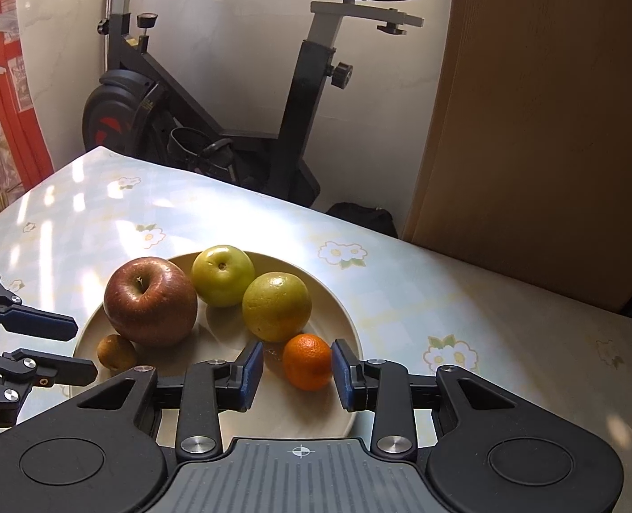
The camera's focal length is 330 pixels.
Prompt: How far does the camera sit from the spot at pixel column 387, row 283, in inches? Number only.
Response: 11.5

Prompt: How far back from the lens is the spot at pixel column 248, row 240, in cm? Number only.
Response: 32.2

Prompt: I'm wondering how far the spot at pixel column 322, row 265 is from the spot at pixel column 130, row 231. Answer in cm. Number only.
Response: 20.9

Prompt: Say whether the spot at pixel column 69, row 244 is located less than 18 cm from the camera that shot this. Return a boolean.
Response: False

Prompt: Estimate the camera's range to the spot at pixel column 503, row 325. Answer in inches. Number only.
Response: 10.3

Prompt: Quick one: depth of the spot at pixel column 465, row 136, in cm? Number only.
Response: 27.1

